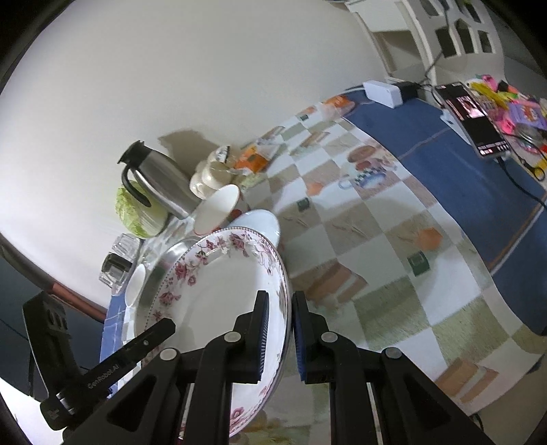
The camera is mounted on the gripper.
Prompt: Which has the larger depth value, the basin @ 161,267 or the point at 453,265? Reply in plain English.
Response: The farther one is the basin @ 161,267.

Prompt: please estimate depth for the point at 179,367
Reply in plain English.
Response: Around 2.4 in.

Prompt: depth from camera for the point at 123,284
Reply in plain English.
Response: Estimated at 24.4 in.

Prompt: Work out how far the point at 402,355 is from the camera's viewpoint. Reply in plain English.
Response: That's 2.4 in.

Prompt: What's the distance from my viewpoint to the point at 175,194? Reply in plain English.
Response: Its depth is about 21.3 in.

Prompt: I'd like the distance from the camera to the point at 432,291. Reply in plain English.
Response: 6.4 in or so.

